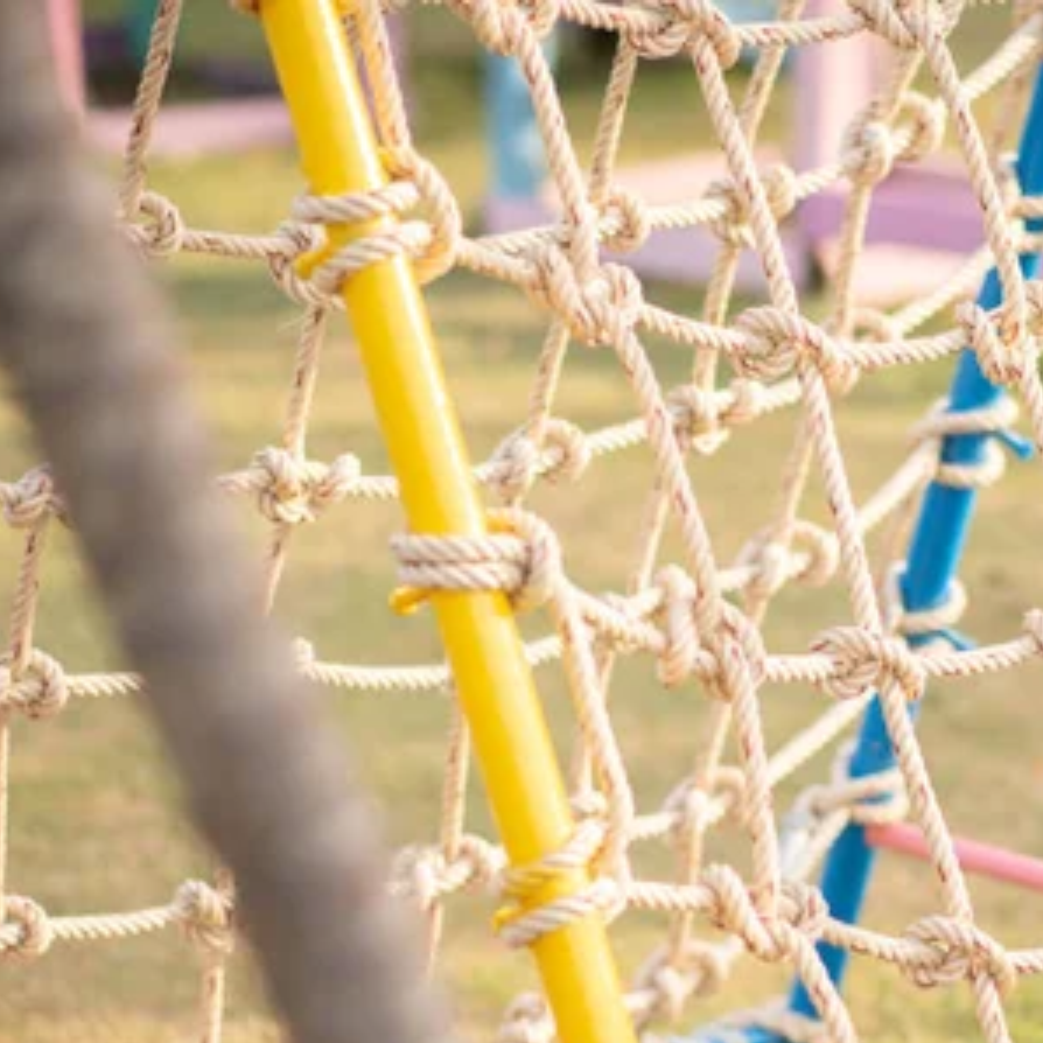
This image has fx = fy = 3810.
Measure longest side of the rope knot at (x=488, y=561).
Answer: 0.4 feet
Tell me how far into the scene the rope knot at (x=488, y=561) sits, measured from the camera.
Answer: 9.0 feet
